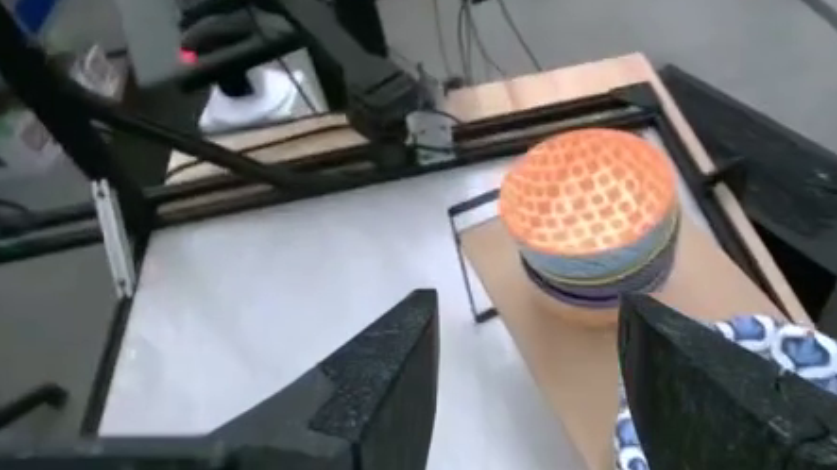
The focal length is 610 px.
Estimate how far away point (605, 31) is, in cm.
254.0
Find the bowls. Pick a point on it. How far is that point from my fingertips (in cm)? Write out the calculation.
Where the fingertips would meet: at (527, 316), depth ≈ 10.9 cm
Bowls: at (590, 210), depth ≈ 41.1 cm
Forward = object depth − fingertip depth = 41.1 − 10.9 = 30.2 cm
Right of the fingertips ≈ 7.1 cm
Down from the fingertips ≈ -2.0 cm
Total distance = √(forward² + right² + down²) = √(30.2² + 7.1² + (-2.0)²) = 31.1 cm
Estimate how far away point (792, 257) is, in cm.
103.1
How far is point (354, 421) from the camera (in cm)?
6.2
